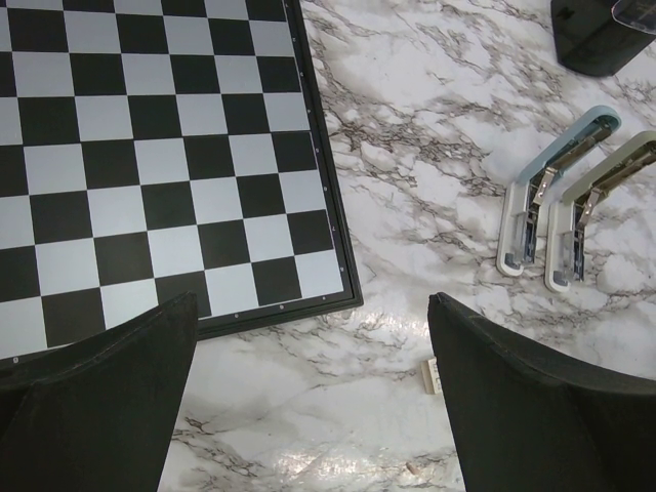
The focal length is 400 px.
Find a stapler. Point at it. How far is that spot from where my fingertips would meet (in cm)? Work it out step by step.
Where the fingertips would meet: pixel (313, 301), depth ~ 14.9 cm
Stapler: pixel (525, 195), depth ~ 41.0 cm
Ahead = object depth - fingertip depth = 41.0 - 14.9 = 26.1 cm
Right of the fingertips ~ 20.6 cm
Down from the fingertips ~ -7.6 cm
Total distance = sqrt(ahead**2 + right**2 + down**2) = sqrt(26.1**2 + 20.6**2 + (-7.6)**2) = 34.1 cm
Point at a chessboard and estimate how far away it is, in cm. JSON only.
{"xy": [167, 168], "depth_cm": 30.7}
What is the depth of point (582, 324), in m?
0.440
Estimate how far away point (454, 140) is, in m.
0.429
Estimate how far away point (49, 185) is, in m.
0.280
